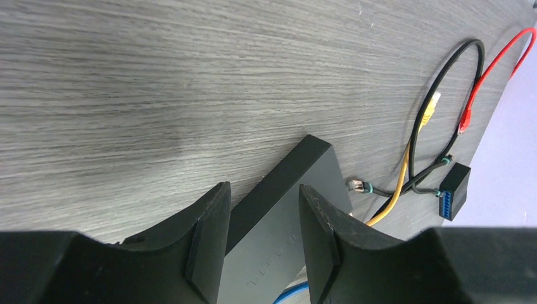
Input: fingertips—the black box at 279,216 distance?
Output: 0.062 meters
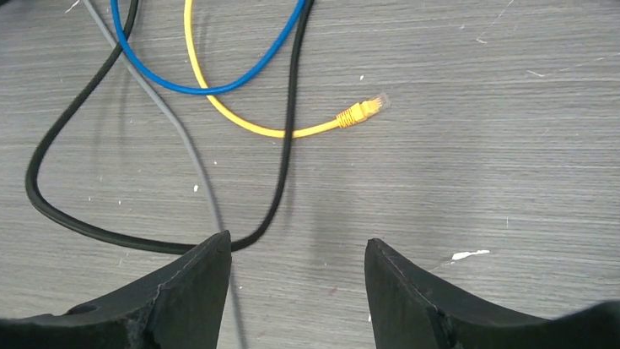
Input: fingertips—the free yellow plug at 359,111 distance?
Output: 0.175 meters
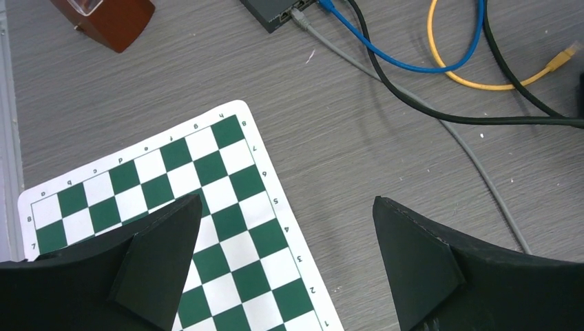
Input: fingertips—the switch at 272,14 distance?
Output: 0.339 meters
